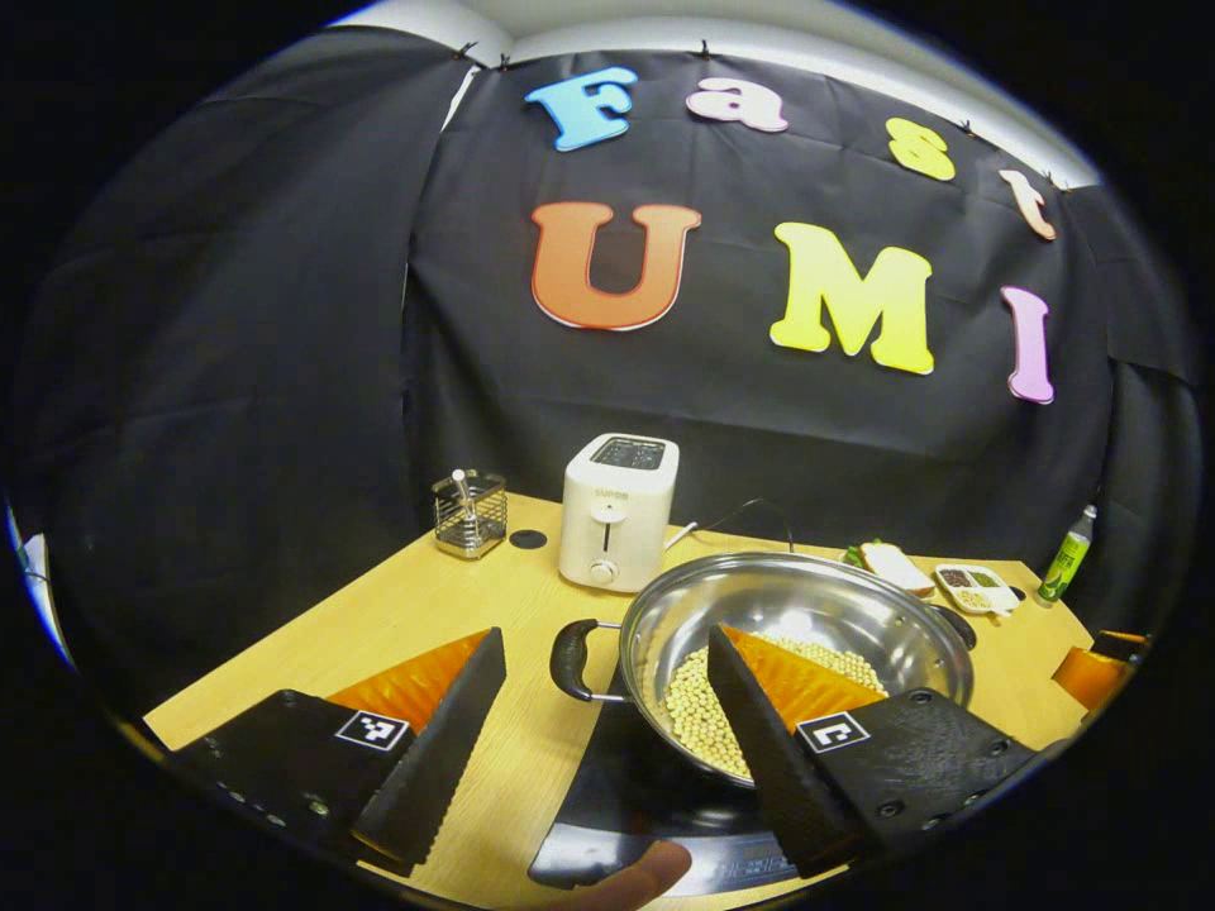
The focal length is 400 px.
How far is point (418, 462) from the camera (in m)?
0.748
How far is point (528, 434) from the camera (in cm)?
72.8
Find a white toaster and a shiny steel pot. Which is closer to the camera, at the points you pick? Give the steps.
White toaster: at (624, 466), depth ≈ 45.1 cm
Shiny steel pot: at (809, 599), depth ≈ 32.7 cm
Comparison: 32.7 < 45.1
Answer: shiny steel pot
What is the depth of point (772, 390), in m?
0.665
